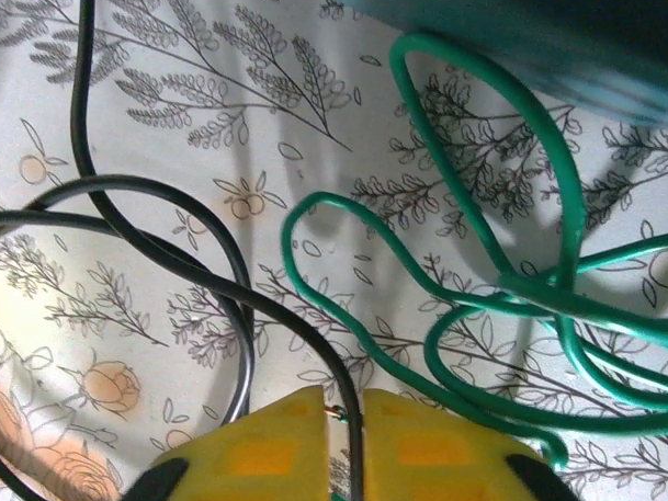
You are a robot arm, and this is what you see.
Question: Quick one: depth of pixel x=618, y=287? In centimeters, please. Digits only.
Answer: 9.0

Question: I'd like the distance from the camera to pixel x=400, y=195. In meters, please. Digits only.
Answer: 0.097

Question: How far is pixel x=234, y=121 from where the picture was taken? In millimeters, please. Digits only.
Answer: 103

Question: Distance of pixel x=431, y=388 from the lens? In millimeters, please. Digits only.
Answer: 97

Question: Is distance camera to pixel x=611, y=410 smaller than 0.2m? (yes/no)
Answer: Yes.

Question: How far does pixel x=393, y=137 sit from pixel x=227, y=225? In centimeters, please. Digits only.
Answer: 4.6

